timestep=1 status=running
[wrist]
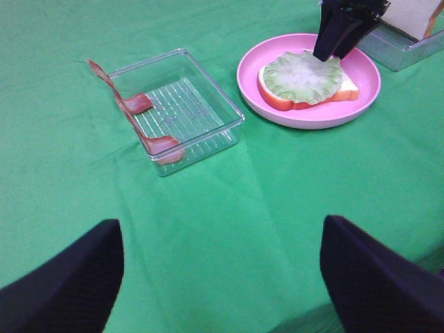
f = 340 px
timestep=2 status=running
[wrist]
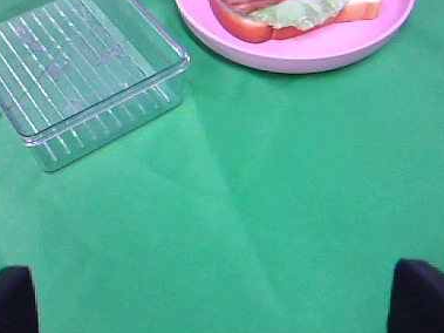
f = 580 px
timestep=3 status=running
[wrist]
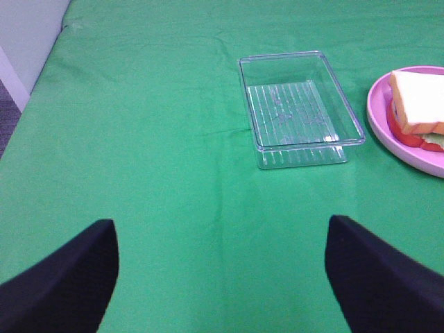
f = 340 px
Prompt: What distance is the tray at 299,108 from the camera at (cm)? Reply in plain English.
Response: The tray at 299,108 sits 52.2 centimeters from the camera.

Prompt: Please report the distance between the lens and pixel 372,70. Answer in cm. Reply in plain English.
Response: In this image, the depth of pixel 372,70 is roughly 57.9 centimeters.

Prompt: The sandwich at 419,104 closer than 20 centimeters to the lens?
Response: No

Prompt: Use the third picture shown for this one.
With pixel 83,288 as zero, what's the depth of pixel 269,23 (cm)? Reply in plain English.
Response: The distance from the camera to pixel 269,23 exceeds that to pixel 83,288 by 59.0 centimeters.

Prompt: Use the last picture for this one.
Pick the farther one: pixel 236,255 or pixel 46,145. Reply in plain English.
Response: Of pixel 236,255 and pixel 46,145, the one with the larger depth is pixel 46,145.

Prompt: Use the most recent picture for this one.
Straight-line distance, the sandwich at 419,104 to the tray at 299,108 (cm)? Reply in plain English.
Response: The distance of the sandwich at 419,104 from the tray at 299,108 is about 15.6 centimeters.

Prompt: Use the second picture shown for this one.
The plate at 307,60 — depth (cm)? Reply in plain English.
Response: Relative to the camera, the plate at 307,60 sits at a depth of 45.1 centimeters.

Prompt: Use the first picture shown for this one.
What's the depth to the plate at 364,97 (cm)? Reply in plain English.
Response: From where the picture was taken, the plate at 364,97 is about 50.3 centimeters away.

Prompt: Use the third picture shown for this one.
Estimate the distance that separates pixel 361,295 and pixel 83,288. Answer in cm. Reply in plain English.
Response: From pixel 361,295 to pixel 83,288 it is 7.6 centimeters.

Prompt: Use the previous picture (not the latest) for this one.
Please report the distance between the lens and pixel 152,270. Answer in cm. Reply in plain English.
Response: Along the camera's viewing axis, pixel 152,270 is 37.9 centimeters out.

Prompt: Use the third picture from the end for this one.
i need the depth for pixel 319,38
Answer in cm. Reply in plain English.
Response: Pixel 319,38 sits 49.5 centimeters from the camera.

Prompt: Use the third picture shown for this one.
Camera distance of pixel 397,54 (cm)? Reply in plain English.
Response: As far as I can tell, pixel 397,54 is 60.7 centimeters from the camera.

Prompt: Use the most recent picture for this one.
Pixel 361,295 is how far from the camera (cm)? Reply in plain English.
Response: As far as I can tell, pixel 361,295 is 9.7 centimeters from the camera.

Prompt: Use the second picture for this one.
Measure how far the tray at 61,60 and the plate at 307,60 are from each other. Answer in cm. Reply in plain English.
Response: Straight-line distance, the tray at 61,60 to the plate at 307,60: 20.6 centimeters.

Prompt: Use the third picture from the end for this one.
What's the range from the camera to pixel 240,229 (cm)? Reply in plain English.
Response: The distance between the camera and pixel 240,229 comes out to 39.2 centimeters.

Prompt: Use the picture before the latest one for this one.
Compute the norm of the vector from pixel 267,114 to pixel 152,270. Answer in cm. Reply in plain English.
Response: The Euclidean distance from pixel 267,114 to pixel 152,270 measures 15.4 centimeters.

